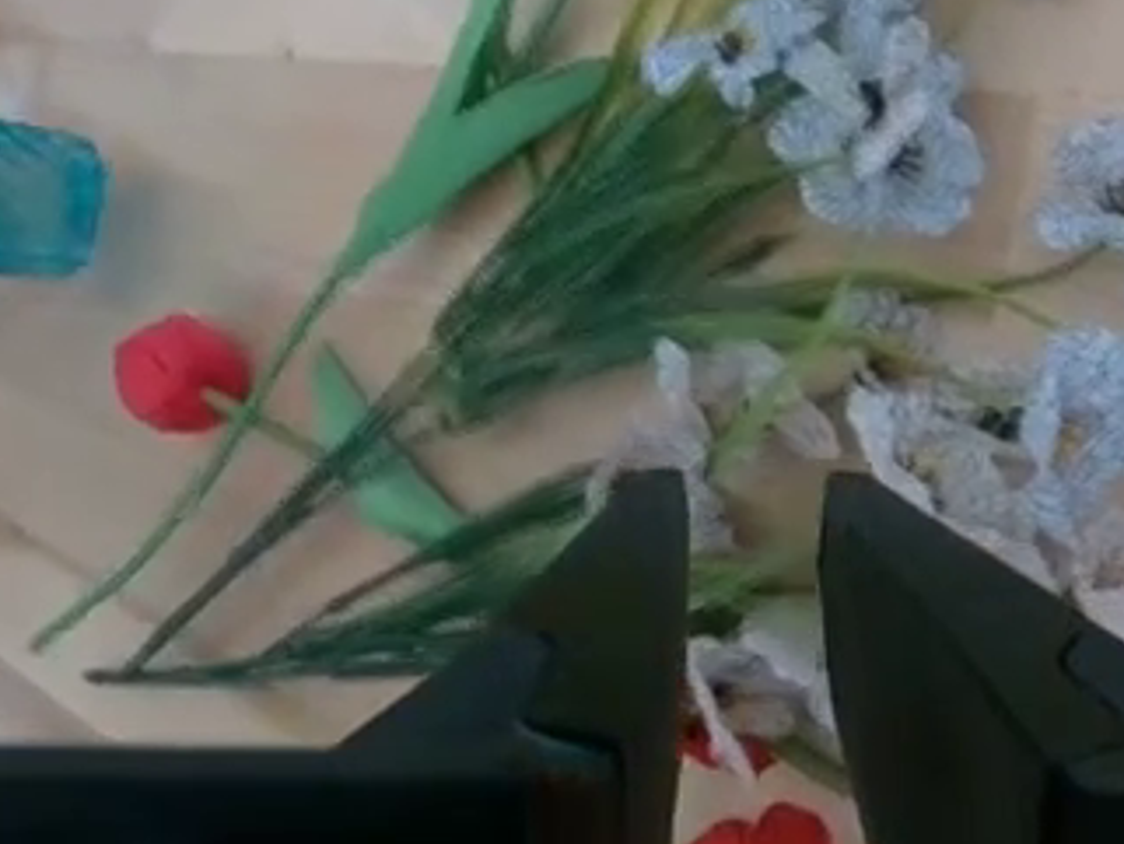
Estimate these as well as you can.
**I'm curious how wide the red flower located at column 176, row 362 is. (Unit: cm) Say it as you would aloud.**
four centimetres

